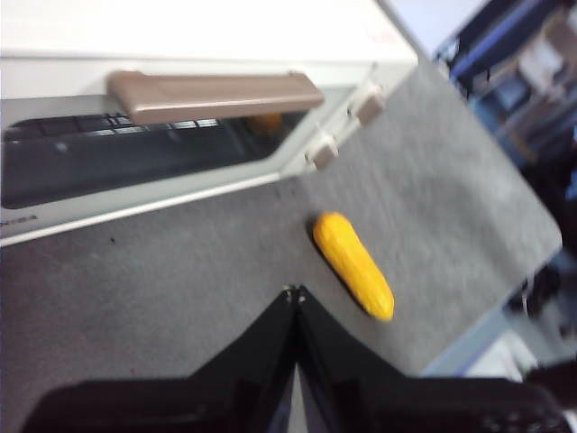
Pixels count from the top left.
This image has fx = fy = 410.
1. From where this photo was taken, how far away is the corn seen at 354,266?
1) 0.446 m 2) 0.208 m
1)
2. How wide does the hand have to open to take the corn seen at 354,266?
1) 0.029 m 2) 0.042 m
2)
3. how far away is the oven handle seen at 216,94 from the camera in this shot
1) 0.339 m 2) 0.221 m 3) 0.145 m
2)
